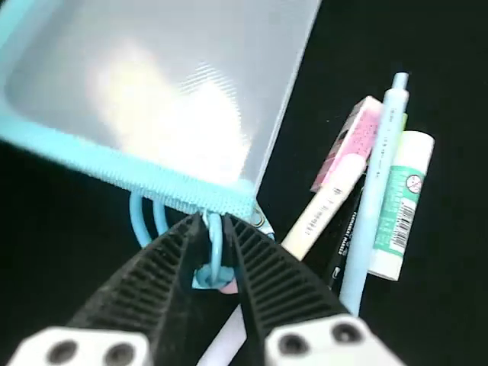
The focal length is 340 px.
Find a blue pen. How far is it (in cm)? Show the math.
Location: (374, 191)
Edges: (363, 190), (383, 195)
Size in pixels = √((383 − 363)² + (195 − 190)²) = 21 px
Real size ≈ 1.0 cm
Distance = focal length × real size ÷ size in pixels = 340 × 1.0 ÷ 21 = 16.2 cm
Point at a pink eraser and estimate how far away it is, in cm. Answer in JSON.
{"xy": [347, 146], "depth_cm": 18.6}
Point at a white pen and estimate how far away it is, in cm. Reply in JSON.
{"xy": [324, 210], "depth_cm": 17.4}
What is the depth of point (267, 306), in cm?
8.9
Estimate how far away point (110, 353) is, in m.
0.072
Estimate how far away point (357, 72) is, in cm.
20.9
